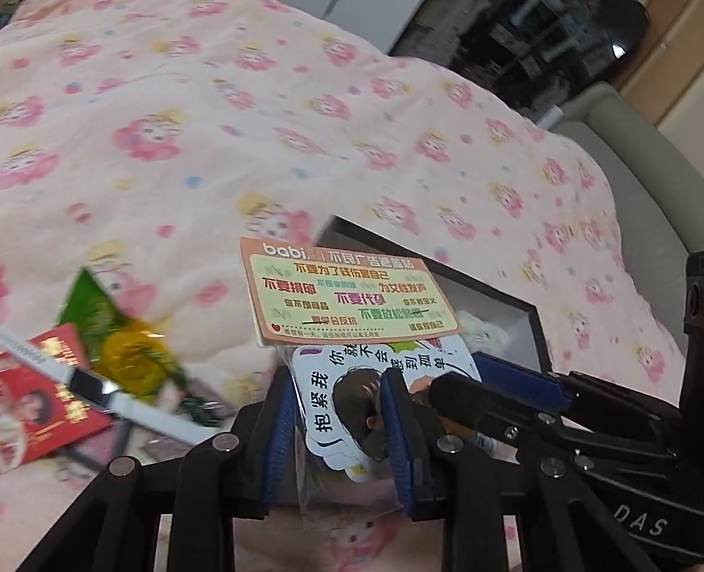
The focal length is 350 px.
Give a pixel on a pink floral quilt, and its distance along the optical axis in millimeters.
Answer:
(168, 117), 369 millimeters

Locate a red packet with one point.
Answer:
(26, 407)

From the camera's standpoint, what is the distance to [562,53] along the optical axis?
1436 mm

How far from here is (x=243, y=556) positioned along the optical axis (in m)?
0.199

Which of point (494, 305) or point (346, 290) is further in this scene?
point (494, 305)

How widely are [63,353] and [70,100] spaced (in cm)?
39.7

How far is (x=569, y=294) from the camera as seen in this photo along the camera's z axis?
619 millimetres

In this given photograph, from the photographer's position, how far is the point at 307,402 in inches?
4.26

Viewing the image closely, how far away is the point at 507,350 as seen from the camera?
437 mm

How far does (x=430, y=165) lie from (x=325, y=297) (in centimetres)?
63.6

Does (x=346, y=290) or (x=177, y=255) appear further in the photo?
(x=177, y=255)

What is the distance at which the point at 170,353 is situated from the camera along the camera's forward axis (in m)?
0.266

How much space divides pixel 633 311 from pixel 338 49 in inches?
36.09

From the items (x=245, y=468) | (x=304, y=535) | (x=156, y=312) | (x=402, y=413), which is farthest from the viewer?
(x=156, y=312)

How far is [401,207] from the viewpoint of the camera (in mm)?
553

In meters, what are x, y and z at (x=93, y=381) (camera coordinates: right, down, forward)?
(-0.190, 0.071, 0.199)

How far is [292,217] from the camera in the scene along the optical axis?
0.408 m

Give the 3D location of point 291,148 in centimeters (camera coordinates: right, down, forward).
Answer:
(-8.7, -20.3, 48.1)

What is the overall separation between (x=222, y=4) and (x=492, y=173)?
2.429ft
